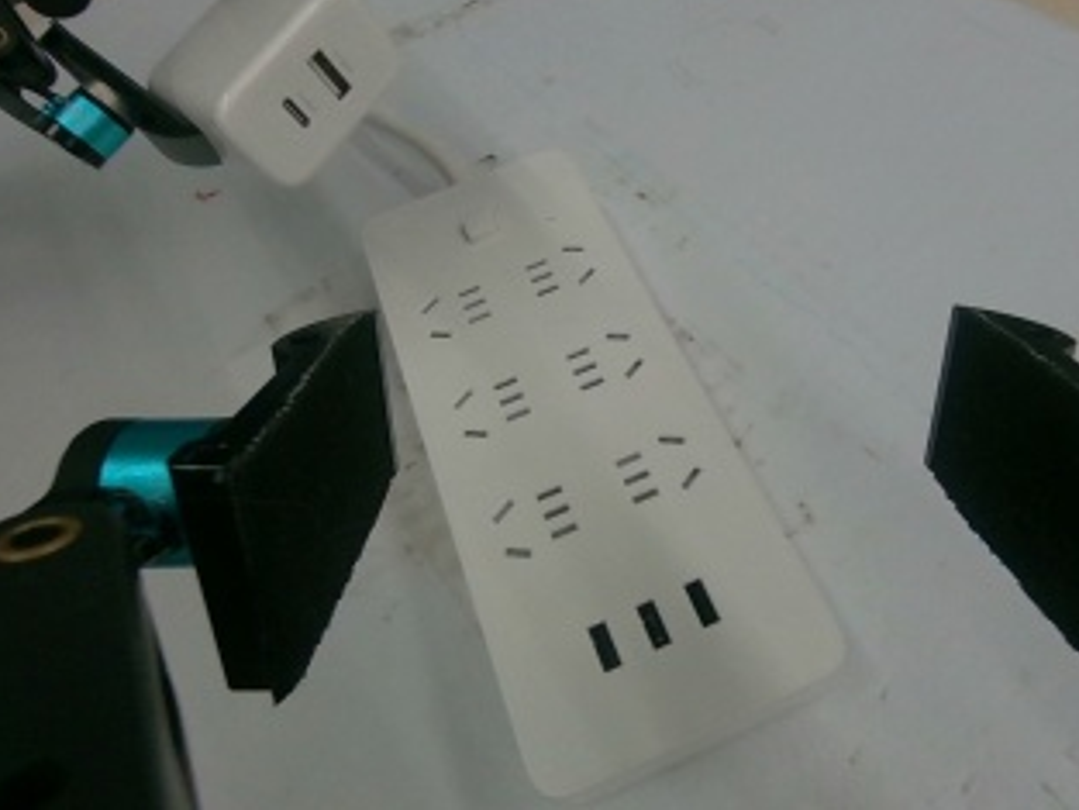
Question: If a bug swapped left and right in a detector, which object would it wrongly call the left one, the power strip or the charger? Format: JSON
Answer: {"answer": "the power strip"}

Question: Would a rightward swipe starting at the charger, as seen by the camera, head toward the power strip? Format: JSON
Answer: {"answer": "yes"}

